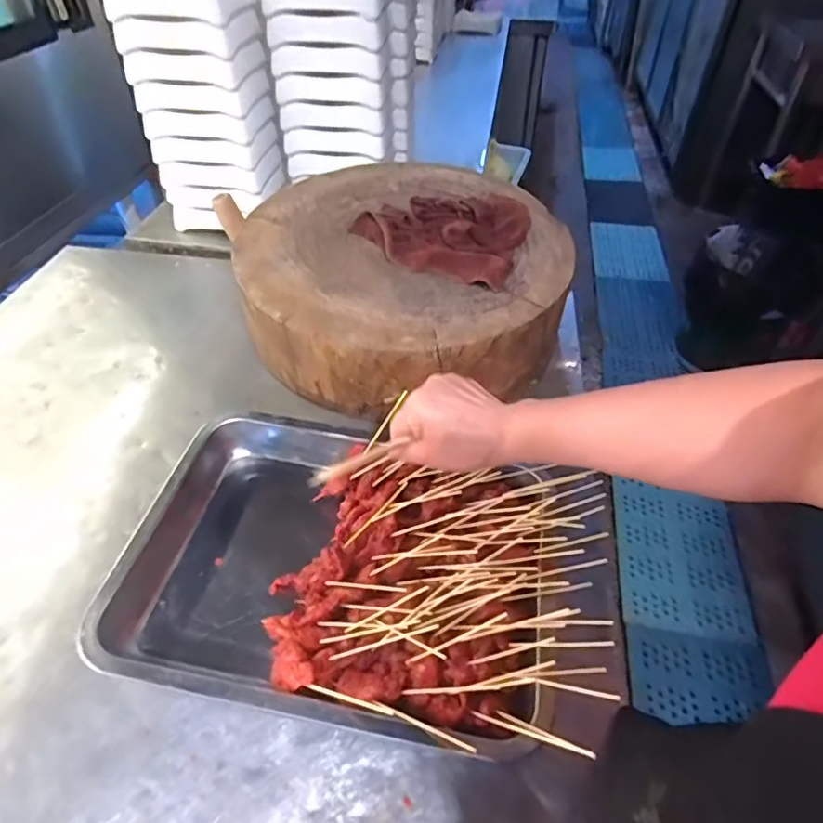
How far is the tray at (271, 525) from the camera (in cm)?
47.5
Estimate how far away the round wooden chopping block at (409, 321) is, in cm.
69.5
